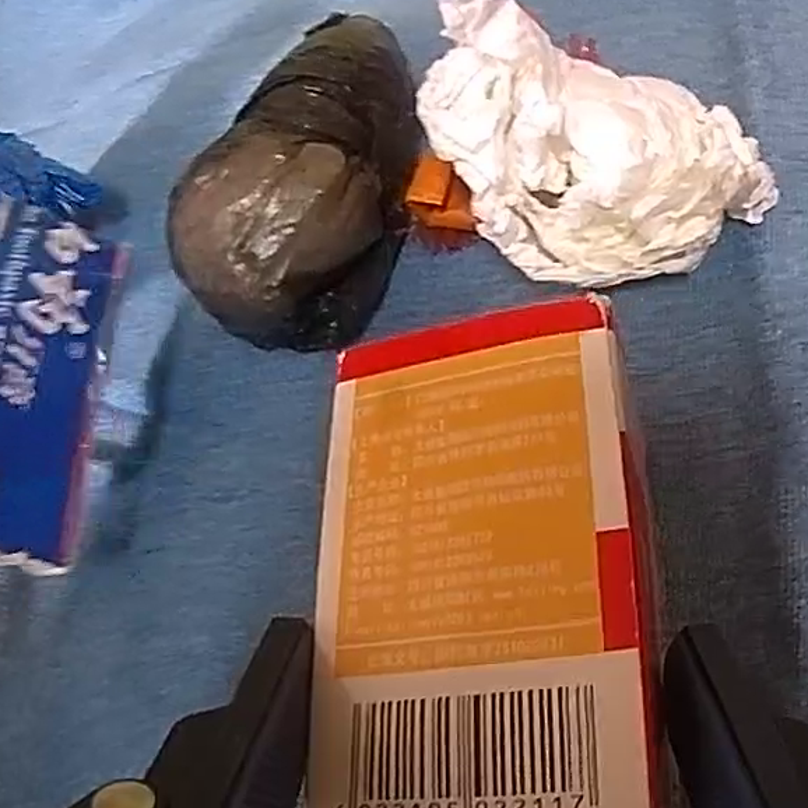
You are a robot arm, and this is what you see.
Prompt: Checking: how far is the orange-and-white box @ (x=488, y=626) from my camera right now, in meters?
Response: 0.106

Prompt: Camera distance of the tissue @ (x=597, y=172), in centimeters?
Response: 16.4

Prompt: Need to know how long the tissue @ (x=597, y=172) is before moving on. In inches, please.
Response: 2.6

